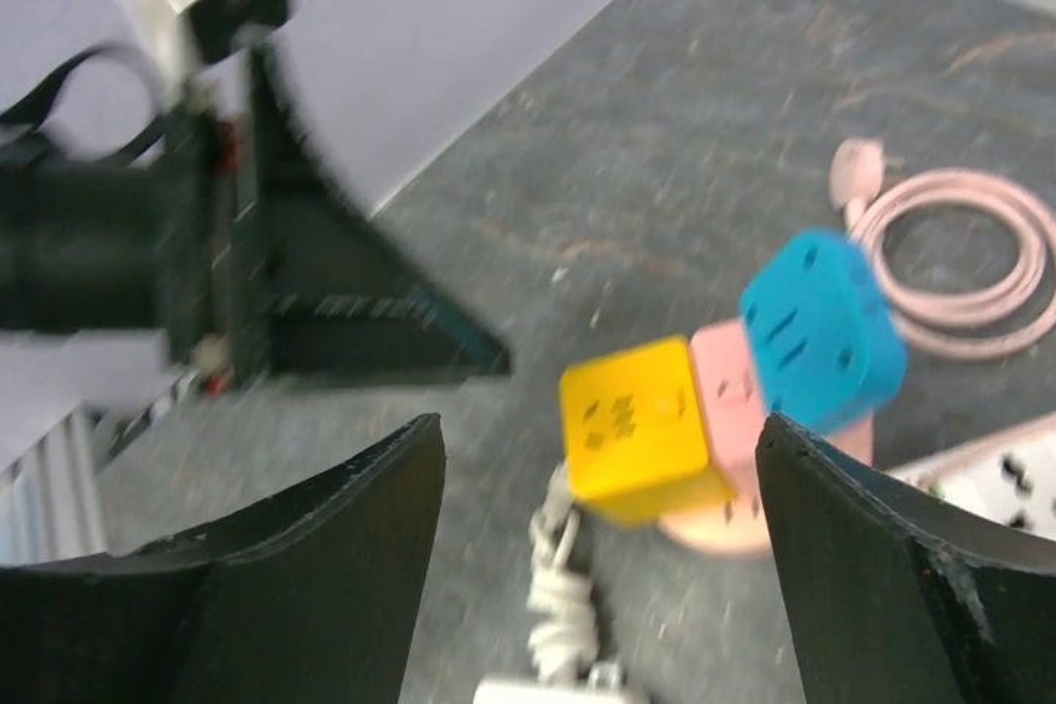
Turn the image a quarter turn anticlockwise: which of the pink socket cube @ (725,365) or the yellow cube @ (647,475) is then nearer the right-hand edge?
A) the yellow cube B) the pink socket cube
A) the yellow cube
If the pink socket cube @ (725,365) were slid straight up to the top edge of the photo, would it still be in the left half?
A) no B) yes
A) no
